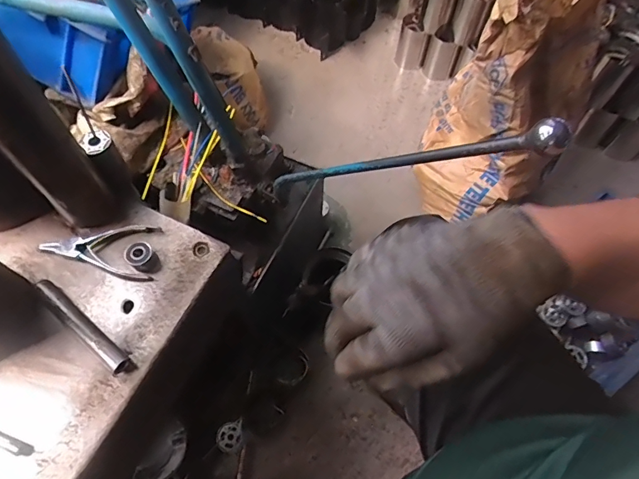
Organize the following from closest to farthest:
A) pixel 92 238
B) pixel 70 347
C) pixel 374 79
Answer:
1. pixel 70 347
2. pixel 92 238
3. pixel 374 79

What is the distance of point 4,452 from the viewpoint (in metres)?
0.42

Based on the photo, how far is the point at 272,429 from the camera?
2.681ft

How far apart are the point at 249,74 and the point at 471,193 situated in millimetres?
603

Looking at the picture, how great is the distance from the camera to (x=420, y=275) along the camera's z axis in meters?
0.27

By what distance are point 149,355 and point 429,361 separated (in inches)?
12.62

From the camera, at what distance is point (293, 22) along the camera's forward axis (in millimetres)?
1337

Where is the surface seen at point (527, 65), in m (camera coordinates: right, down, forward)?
(0.355, -0.297, 0.741)

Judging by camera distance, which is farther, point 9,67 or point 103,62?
point 103,62

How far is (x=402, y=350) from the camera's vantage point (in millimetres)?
261

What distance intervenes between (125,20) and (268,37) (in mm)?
1003

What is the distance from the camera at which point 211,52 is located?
39.43 inches

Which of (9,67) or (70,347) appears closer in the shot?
(9,67)

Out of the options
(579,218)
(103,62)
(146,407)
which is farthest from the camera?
(146,407)

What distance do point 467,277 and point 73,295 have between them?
0.44m

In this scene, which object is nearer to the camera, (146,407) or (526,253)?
(526,253)

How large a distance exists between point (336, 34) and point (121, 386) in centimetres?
118.3

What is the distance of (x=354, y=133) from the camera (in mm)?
1197

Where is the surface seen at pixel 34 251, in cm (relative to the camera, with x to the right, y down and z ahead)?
(-34.0, 1.4, 52.0)

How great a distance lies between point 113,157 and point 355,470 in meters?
0.68

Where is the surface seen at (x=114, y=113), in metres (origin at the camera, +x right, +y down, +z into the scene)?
(-0.328, -0.202, 0.696)

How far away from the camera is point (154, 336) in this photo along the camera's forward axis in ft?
1.56

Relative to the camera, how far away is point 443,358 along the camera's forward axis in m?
0.27
